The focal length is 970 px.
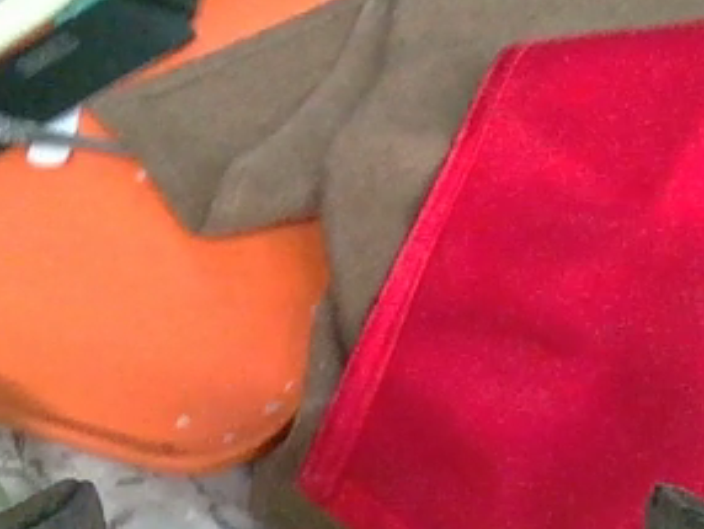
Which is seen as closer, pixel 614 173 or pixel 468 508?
pixel 468 508

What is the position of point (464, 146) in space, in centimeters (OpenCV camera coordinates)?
(3.2, -3.4, 28.5)

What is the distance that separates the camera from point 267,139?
320mm

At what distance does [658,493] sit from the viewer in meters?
0.14

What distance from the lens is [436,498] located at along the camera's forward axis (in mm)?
231

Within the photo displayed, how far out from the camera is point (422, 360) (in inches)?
9.54

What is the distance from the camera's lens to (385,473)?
0.742ft

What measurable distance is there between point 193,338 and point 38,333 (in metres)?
0.05

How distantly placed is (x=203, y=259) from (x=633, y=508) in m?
0.15

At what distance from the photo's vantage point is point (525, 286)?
0.848 ft

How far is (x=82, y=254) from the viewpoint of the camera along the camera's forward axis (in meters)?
0.31

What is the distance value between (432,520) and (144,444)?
0.08 meters

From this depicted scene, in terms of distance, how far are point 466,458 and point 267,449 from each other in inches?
2.14

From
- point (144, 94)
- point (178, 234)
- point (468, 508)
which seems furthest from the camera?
point (144, 94)

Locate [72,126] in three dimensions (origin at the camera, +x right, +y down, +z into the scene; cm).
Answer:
(-9.8, -4.7, 34.9)

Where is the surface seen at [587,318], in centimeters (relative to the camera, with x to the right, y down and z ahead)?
(6.2, 1.4, 25.2)

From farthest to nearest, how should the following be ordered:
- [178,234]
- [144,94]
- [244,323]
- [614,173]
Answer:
[144,94]
[178,234]
[244,323]
[614,173]

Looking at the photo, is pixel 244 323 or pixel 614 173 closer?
pixel 614 173

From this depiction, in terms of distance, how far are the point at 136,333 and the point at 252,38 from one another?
0.15m

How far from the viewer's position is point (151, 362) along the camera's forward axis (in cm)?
28.0

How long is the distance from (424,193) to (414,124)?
0.03m

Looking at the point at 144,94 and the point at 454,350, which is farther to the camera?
the point at 144,94

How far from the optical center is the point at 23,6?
0.39 meters
